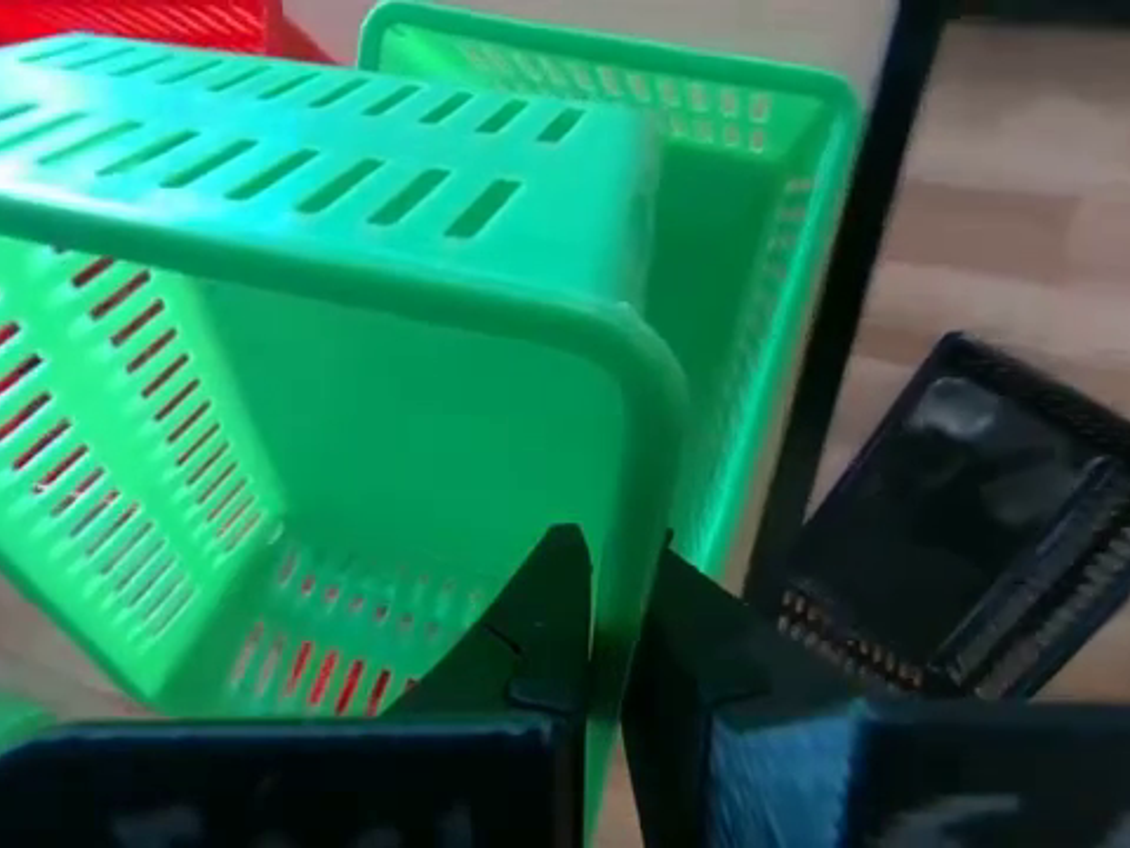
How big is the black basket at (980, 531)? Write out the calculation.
Real size: about 15.5 cm
Edge pixels: (890, 682), (1094, 402)
Size in the image = sqrt((1094 - 890)^2 + (682 - 402)^2) = 346 px
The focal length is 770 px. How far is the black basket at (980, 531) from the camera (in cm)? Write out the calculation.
Distance from the camera = focal length * real size / size in the image = 770 * 15.5 / 346 = 34.5 cm
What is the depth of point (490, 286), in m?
0.067
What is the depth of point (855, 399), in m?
0.357
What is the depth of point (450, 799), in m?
0.035
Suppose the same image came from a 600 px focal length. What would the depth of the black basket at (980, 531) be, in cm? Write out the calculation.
Distance from the camera = focal length * real size / size in the image = 600 * 15.5 / 346 = 26.9 cm
